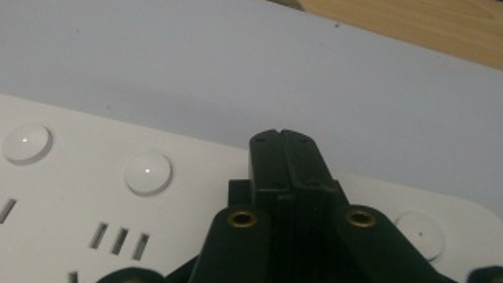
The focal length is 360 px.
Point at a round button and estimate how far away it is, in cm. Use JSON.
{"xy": [28, 140], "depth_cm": 11.1}
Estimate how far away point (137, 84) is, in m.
0.168
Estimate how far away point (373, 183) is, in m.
0.112
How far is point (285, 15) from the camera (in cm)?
19.8
